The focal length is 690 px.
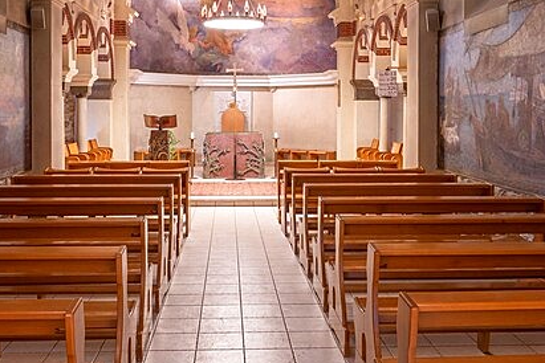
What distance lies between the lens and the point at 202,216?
417 inches

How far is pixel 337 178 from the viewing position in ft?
25.1

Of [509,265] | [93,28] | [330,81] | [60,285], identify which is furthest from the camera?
[330,81]

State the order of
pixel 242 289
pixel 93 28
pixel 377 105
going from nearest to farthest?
pixel 242 289, pixel 93 28, pixel 377 105

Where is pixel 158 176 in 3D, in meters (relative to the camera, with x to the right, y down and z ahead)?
(-1.41, -0.08, 8.46)

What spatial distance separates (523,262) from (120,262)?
2.16 metres

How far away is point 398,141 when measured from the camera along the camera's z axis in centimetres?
1490

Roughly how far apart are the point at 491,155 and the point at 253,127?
13466 millimetres

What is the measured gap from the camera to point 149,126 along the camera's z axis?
58.7 ft

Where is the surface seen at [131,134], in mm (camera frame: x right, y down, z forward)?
(-4015, -1379, 19375)

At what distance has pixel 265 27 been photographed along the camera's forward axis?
20195 mm

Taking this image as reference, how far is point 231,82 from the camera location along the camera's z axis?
20.5 m

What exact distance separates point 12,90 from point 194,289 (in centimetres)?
409

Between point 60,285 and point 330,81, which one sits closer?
point 60,285

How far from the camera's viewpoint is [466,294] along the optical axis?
2.96 metres

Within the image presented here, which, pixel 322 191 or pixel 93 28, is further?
pixel 93 28

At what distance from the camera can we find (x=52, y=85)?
31.1ft

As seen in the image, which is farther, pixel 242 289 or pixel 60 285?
pixel 242 289

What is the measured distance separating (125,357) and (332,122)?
16537 millimetres

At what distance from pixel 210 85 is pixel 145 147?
2.79 metres

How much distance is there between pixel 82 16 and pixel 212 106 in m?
7.90

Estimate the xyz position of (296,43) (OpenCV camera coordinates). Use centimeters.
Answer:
(69, -415, 2007)

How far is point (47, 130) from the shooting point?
31.2 feet
